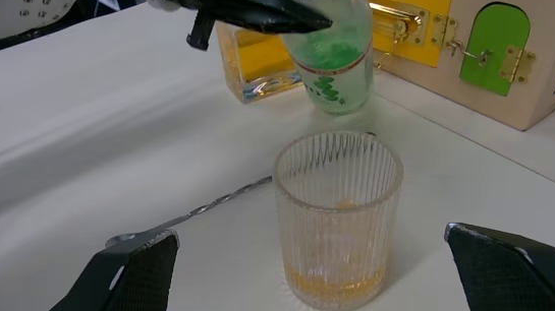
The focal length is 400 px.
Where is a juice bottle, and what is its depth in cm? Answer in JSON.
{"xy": [331, 47], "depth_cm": 32.1}
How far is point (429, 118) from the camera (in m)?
0.394
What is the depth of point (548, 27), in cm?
30.3
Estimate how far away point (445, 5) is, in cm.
36.0
